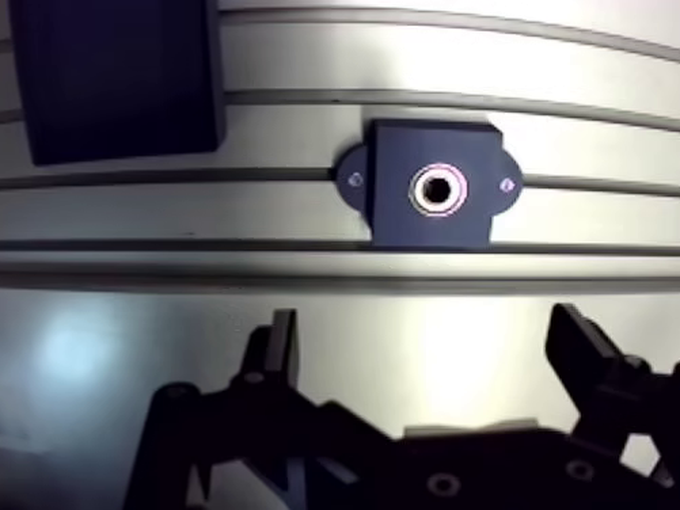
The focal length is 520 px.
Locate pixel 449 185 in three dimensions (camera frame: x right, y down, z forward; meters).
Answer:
(0.065, -0.041, 0.303)

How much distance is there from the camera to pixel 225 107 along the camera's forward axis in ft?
0.986

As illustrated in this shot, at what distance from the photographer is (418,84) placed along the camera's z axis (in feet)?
0.973

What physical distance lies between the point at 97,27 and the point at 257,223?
16.5 cm

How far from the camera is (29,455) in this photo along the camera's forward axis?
0.441 m

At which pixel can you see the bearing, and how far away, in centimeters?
(439, 187), 30.8 centimeters

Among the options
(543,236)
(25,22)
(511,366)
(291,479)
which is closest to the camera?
(291,479)

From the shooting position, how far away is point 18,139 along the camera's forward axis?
1.005 ft

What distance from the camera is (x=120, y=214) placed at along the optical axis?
335 millimetres

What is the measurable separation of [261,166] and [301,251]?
6.5 centimetres

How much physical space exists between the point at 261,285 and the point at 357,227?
7.8 centimetres

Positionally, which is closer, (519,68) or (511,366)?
(519,68)

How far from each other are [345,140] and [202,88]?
0.301 feet

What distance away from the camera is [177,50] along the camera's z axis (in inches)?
10.91

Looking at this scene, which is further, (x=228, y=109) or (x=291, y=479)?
(x=228, y=109)

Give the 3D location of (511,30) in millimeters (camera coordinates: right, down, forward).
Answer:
(105, -137, 285)

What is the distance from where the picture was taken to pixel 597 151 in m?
0.315

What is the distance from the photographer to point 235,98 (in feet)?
1.003
